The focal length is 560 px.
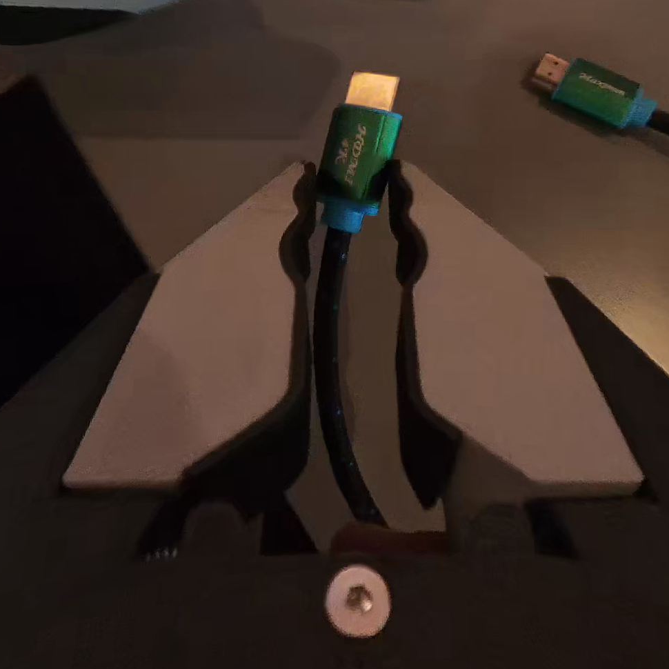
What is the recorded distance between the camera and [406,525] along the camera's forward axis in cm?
18.1

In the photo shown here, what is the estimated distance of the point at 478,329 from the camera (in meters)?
0.085

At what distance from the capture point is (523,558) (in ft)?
0.193

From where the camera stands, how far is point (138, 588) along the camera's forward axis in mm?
57

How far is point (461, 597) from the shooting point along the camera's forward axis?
0.056 m

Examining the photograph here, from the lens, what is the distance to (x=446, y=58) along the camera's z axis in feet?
0.634

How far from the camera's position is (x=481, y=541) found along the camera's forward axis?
63 mm

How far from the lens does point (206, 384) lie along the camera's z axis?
7.9cm
